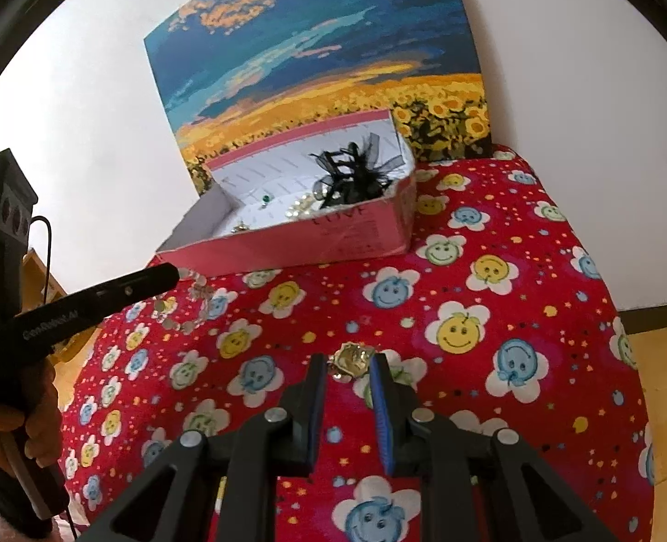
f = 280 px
Along the camera's viewing axis, point (279,461) is 6.0 centimeters out.
The scene depth at point (534,335) is 13.3 centimeters.
As far as I can tell, point (296,132) is 32.3 centimeters from the camera.
